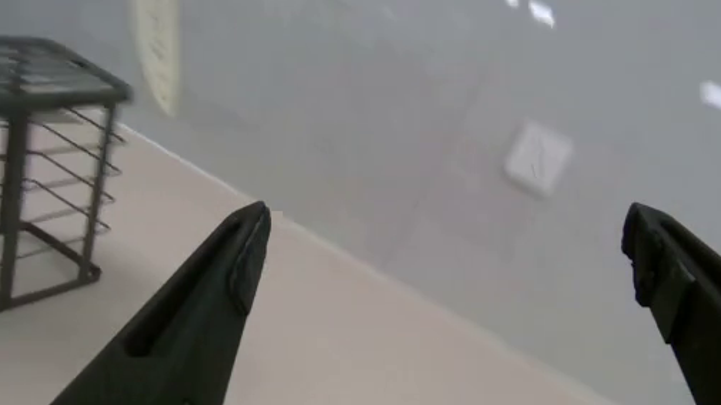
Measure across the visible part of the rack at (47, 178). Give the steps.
True span ≈ 23.8 cm
Edge pixels: (47, 40), (47, 297)
Span in the image = 297 - 40 = 257 px
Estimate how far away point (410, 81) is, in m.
0.769
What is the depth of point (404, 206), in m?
0.754
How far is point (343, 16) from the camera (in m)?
0.782
